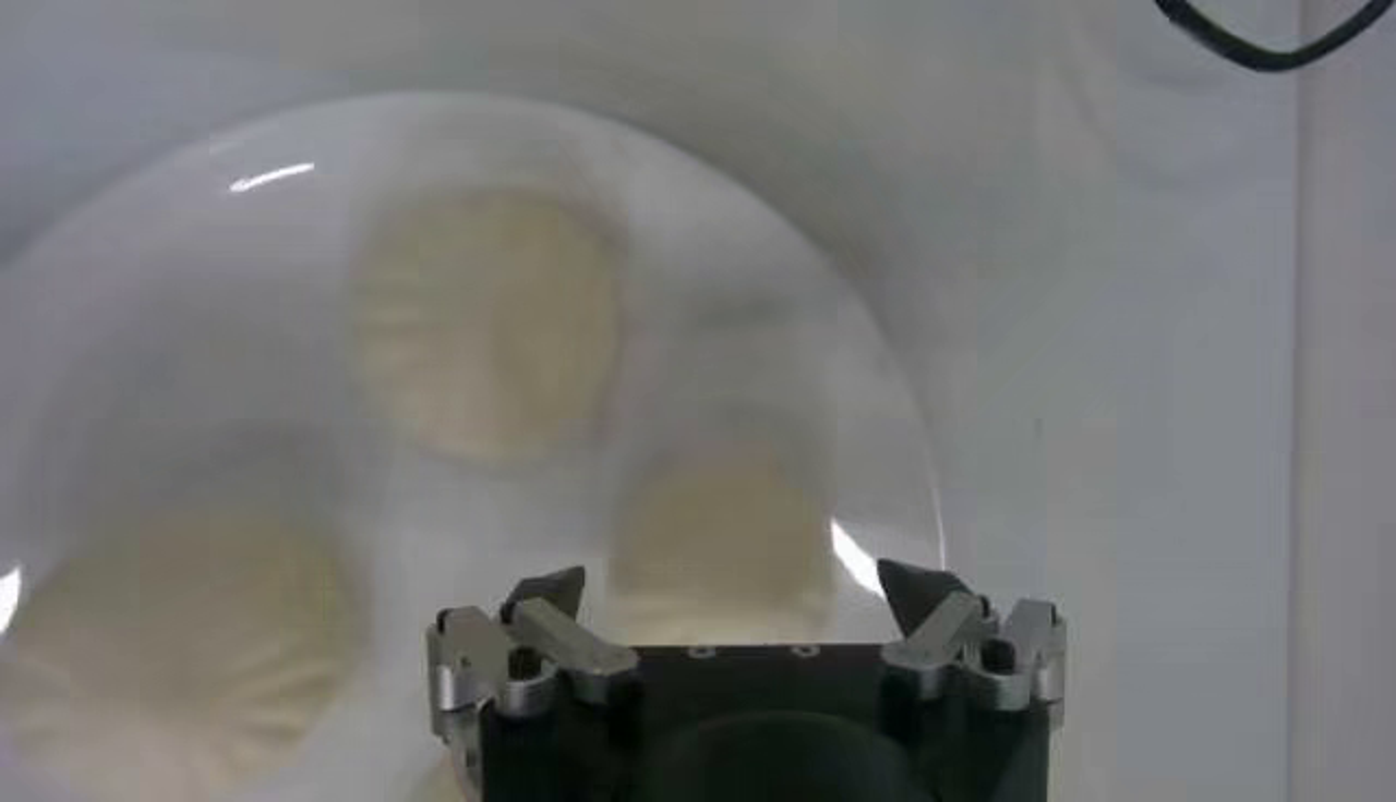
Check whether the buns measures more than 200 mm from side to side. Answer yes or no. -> no
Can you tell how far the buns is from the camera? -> 230 mm
